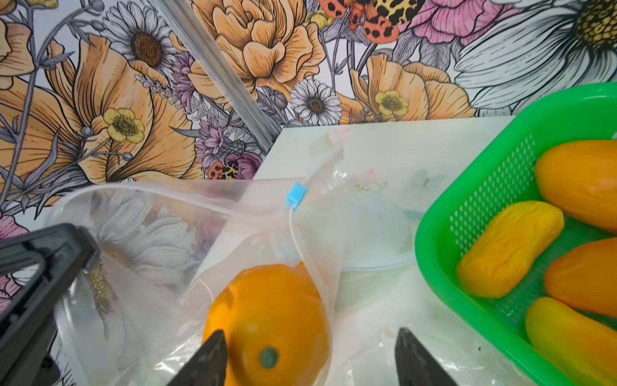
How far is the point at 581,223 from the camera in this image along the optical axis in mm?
268

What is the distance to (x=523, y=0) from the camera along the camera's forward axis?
0.289 metres

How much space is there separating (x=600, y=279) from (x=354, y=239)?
0.253m

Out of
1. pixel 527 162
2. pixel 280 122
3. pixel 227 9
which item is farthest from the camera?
pixel 280 122

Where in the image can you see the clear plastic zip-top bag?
(146, 243)

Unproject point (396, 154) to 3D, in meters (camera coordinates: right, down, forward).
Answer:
(0.157, -0.063, 0.445)

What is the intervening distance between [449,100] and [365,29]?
17.9 cm

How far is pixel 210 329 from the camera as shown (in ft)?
0.325

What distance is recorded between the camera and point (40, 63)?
0.364 meters

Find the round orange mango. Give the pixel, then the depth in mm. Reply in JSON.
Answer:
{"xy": [269, 334], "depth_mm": 93}

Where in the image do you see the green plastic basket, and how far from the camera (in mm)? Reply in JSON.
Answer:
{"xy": [500, 180], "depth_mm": 281}

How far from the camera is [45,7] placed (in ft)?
1.195

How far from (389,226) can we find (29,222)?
1.745ft

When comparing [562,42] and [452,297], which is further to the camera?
[562,42]

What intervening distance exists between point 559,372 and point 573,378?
0.055 meters

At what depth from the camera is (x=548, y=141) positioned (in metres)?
0.285

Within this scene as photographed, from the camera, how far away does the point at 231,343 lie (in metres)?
0.092

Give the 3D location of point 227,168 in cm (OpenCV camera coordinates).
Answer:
(-19.8, -5.4, 60.8)

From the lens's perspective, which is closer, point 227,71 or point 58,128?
point 58,128

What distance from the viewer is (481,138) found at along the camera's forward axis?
385 millimetres
